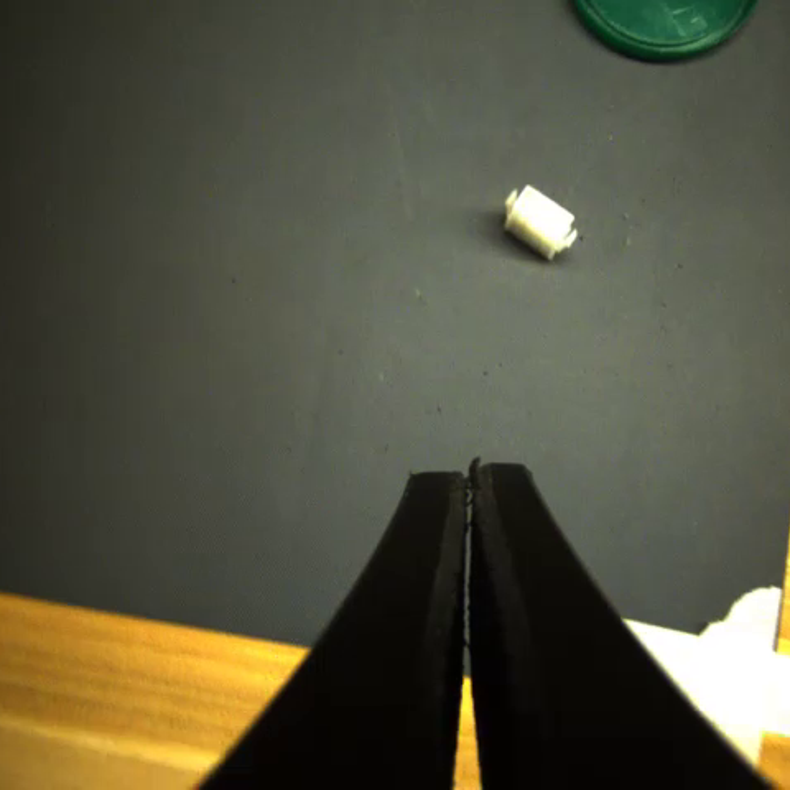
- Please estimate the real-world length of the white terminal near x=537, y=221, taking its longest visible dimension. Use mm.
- 24 mm
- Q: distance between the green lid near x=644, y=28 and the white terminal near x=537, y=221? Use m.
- 0.090 m
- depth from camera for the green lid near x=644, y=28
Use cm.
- 35.0 cm
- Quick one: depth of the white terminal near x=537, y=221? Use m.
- 0.315 m
